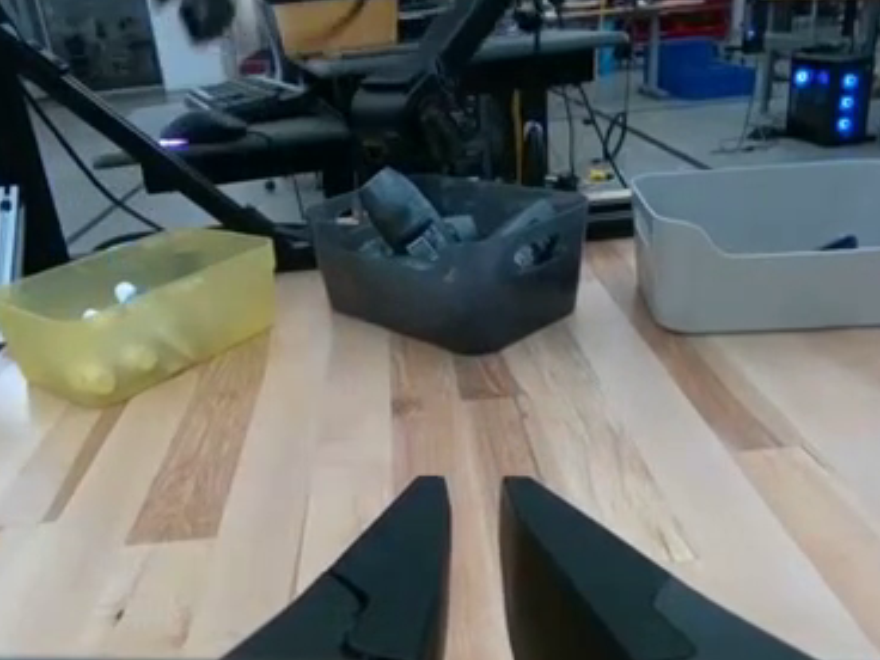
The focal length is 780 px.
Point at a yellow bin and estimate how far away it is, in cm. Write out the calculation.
Position in the image: (132, 312)
Edge pixels: (15, 360), (274, 268)
Span in pixels = √((274 − 15)² + (360 − 268)²) = 275 px
True span ≈ 19.7 cm
Distance = focal length × true span ÷ span in pixels = 780 × 19.7 ÷ 275 = 55.9 cm
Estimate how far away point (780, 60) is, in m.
4.962
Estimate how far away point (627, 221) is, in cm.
74.5
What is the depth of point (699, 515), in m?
0.361
